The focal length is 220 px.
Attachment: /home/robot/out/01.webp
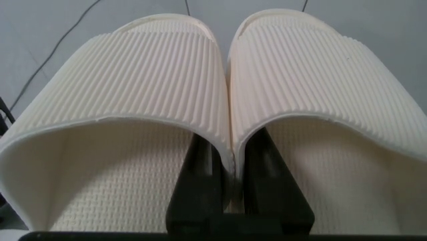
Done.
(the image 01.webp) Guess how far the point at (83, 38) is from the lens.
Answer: 744 mm
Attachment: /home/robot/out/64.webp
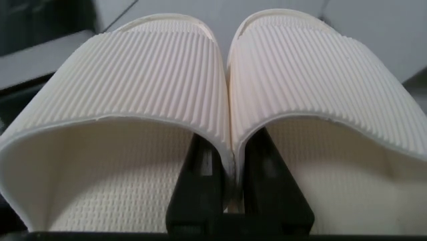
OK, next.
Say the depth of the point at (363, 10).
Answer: 283 mm
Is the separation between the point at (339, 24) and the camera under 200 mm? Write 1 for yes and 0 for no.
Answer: 0
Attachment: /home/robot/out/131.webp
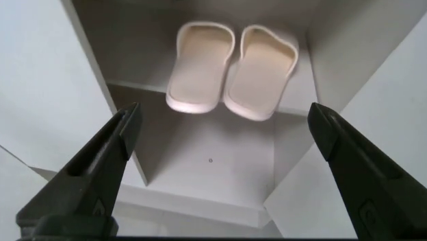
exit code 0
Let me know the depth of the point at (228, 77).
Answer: 289 mm
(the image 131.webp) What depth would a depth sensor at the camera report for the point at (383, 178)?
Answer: 75 mm
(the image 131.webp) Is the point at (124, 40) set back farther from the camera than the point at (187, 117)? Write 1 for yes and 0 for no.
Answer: 0
